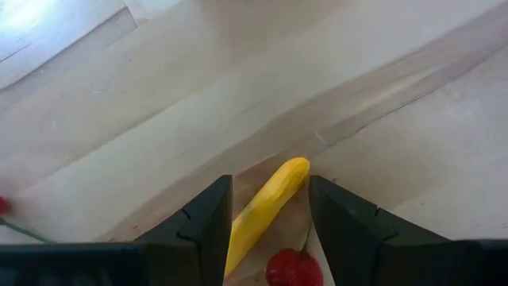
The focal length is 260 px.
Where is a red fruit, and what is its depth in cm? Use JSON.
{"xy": [294, 270], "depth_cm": 10.2}
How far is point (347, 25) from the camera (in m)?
0.116
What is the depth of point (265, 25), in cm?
12.1
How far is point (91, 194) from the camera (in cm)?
13.2
